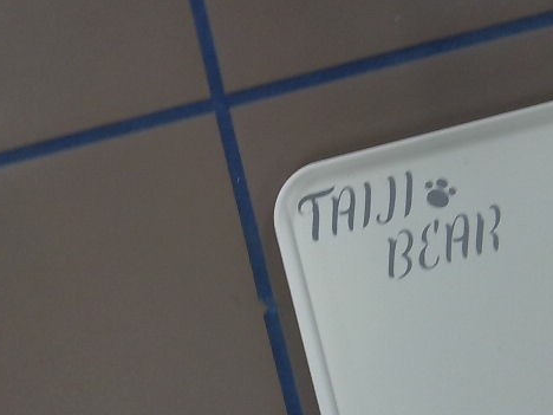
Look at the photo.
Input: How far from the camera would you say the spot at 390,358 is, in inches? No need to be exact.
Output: 14 inches
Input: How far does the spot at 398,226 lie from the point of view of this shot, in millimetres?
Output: 359 millimetres
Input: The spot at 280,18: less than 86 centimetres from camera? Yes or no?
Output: yes
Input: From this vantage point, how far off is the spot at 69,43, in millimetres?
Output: 368 millimetres
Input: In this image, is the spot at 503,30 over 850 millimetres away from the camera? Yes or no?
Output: no
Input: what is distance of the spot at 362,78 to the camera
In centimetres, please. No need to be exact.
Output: 36 centimetres
